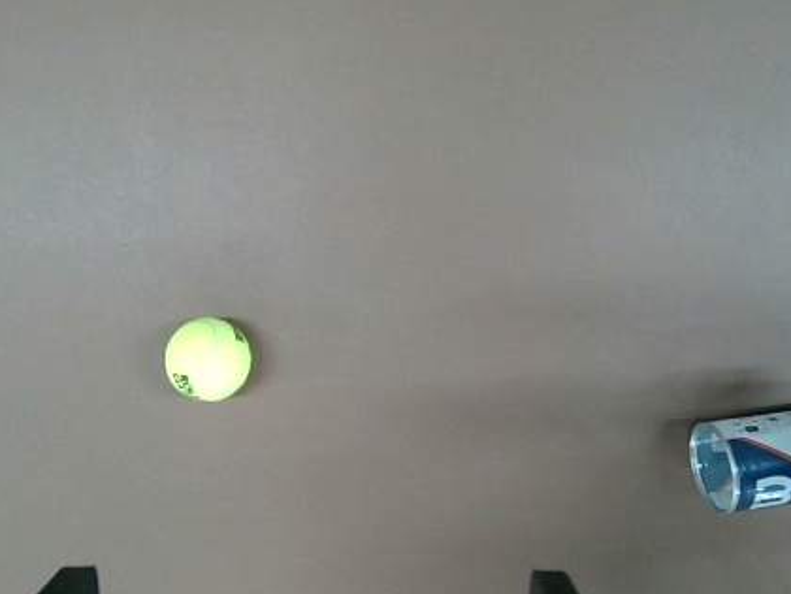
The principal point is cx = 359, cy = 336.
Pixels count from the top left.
If the camera's axes are x right, y down, z forward, what are the coordinates of the tennis ball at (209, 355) relative to the camera, in cm?
(-12.0, 1.5, 58.4)
